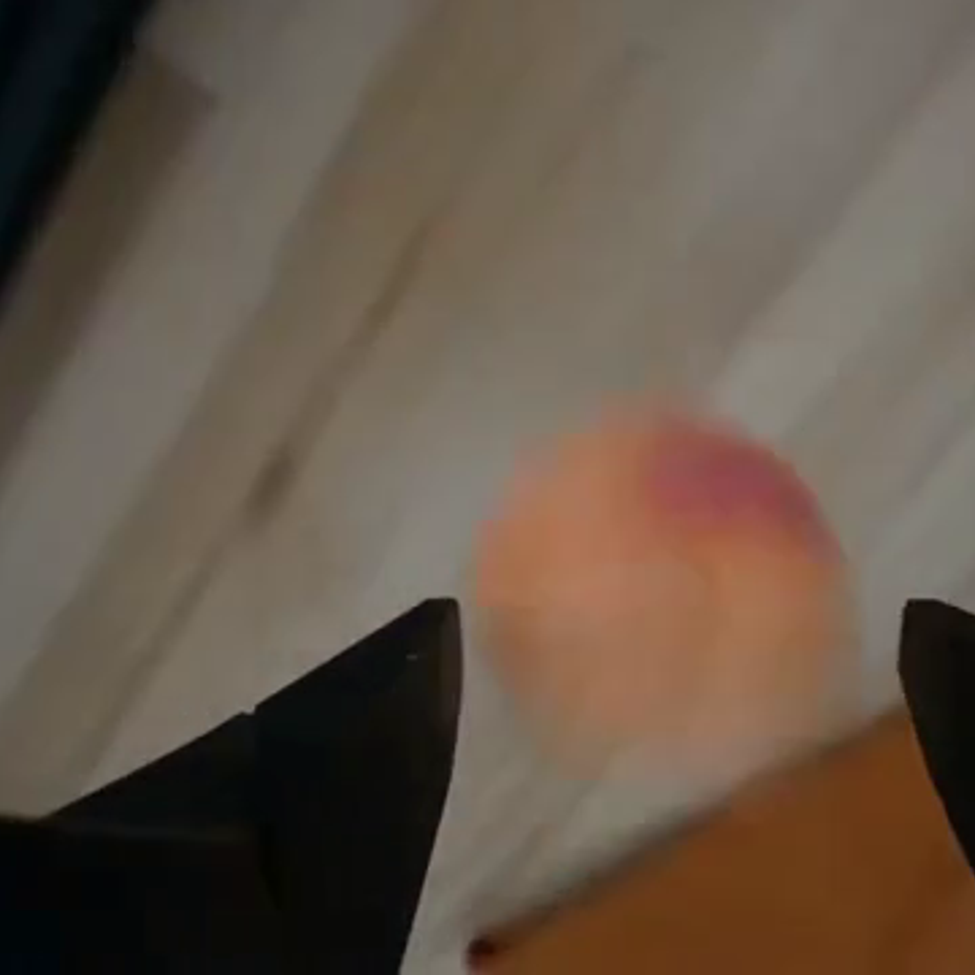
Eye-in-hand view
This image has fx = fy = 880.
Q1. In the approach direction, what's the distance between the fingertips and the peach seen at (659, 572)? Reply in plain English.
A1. It's 102 millimetres.

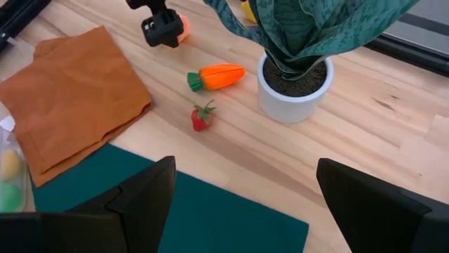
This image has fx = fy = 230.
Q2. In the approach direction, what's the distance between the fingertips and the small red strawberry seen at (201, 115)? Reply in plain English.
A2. It's 231 millimetres.

